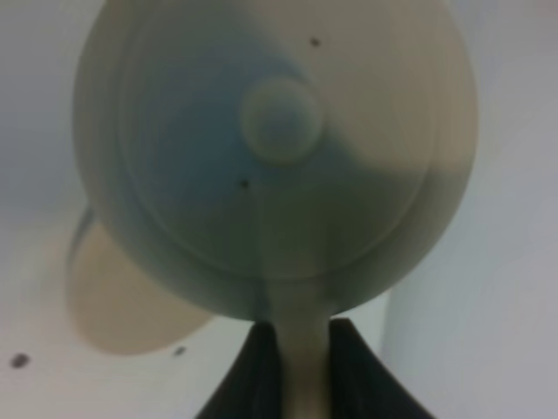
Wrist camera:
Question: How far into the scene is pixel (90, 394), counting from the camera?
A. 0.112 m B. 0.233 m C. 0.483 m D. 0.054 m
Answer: B

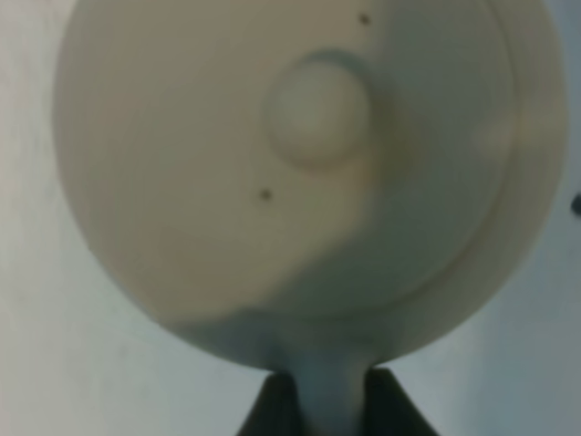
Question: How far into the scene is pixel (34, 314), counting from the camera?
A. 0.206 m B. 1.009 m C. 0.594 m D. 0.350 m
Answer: A

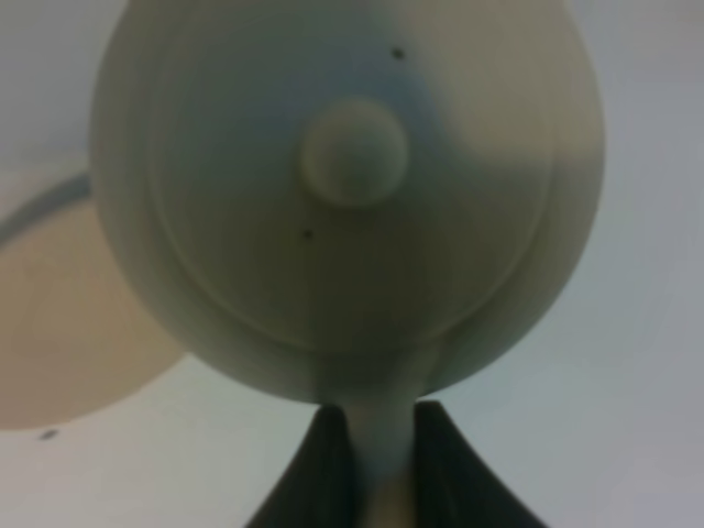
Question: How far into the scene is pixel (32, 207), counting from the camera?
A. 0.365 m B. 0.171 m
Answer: B

